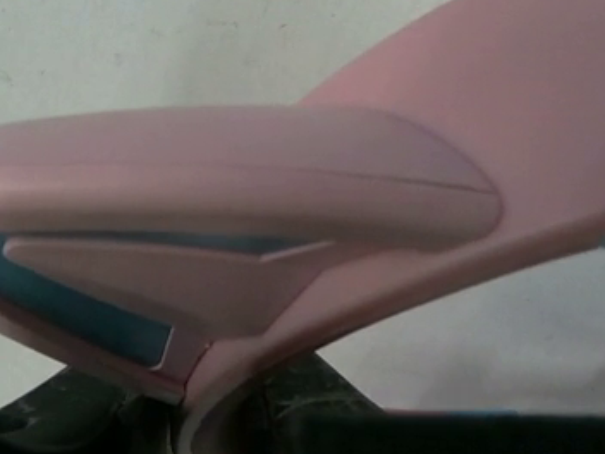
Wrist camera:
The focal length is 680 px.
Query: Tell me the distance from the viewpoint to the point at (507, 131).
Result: 6.6 cm
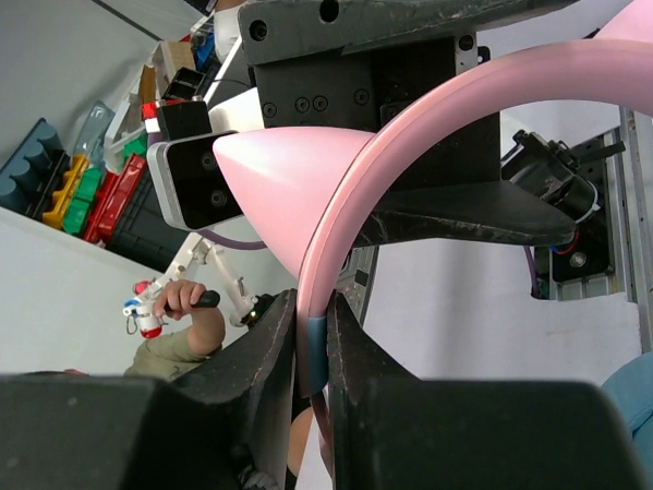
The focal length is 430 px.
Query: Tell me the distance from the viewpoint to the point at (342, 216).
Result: 11.2 cm
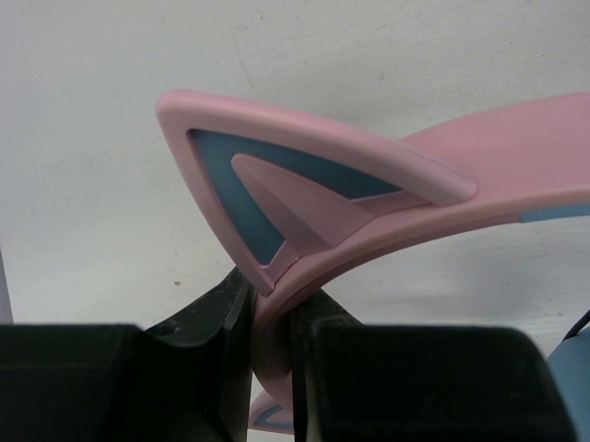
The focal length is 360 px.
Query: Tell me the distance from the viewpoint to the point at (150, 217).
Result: 38.2 cm
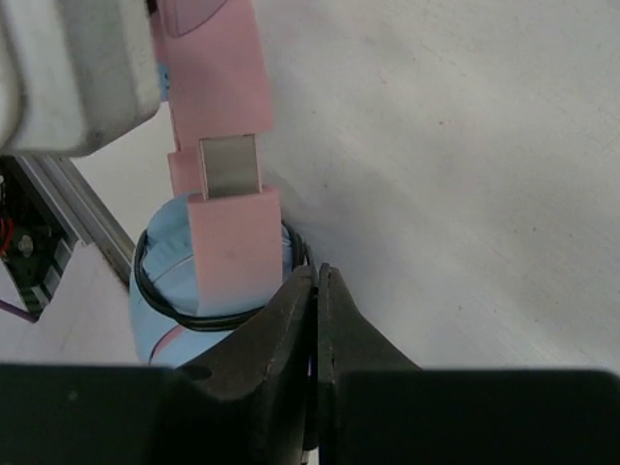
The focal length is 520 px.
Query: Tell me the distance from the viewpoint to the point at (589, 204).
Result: 20.4 cm
